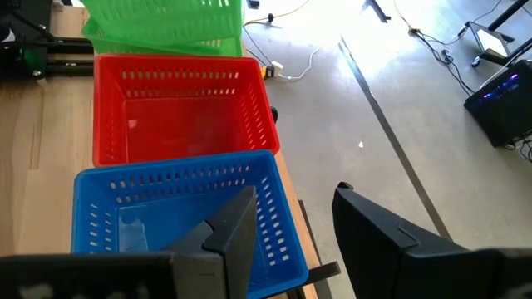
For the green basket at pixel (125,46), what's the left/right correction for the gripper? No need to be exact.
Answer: It's 8 inches to the left.
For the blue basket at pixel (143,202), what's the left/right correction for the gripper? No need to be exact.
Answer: It's 5 inches to the left.
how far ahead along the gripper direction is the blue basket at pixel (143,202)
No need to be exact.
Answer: Roughly 5 inches ahead of the tips.
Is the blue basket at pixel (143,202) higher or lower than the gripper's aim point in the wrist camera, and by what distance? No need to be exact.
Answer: About 3 inches down.
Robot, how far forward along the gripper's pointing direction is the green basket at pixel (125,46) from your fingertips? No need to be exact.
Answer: Approx. 10 inches.
